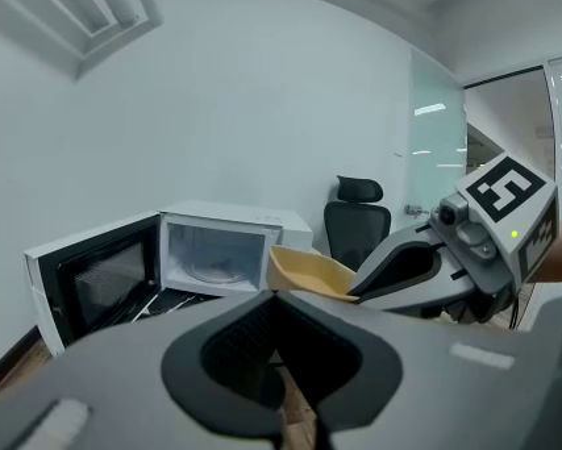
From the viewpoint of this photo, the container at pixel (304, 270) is 31.8 cm away.
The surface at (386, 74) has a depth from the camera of 115.9 cm.
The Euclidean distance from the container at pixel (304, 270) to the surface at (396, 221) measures 141.2 cm.
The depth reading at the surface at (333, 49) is 103.6 cm.
